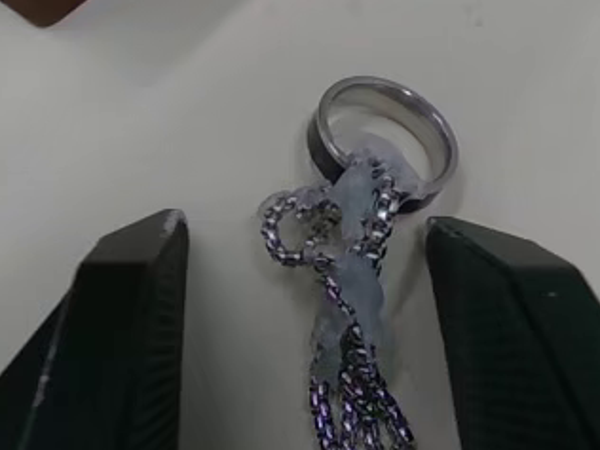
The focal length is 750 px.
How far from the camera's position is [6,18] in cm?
12.0

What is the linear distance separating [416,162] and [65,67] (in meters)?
0.057

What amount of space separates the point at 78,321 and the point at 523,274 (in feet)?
0.145

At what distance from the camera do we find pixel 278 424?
3.61 inches

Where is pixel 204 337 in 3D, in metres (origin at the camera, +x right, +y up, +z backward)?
(-0.012, -0.014, -0.096)

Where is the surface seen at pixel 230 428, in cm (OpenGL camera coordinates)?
(-0.8, -2.4, -9.1)

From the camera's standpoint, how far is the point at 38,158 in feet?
0.346

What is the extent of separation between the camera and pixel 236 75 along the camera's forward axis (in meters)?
0.120

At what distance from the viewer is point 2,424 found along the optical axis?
0.207 feet

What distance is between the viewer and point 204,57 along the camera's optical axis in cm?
12.1

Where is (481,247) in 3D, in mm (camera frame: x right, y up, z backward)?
(20, -2, -87)

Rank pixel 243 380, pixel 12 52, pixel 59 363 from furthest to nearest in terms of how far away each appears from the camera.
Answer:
1. pixel 12 52
2. pixel 243 380
3. pixel 59 363

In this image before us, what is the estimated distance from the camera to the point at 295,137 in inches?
4.48

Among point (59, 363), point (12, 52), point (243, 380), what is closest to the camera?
point (59, 363)

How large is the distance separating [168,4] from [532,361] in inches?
3.47

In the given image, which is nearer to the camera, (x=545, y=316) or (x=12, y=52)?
(x=545, y=316)

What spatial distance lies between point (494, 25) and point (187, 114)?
58mm

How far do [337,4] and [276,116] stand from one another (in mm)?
29

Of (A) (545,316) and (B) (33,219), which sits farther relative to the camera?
(B) (33,219)

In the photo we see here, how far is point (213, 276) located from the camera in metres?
0.101

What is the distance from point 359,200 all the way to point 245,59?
0.123 feet

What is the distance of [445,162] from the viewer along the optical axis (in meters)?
0.111
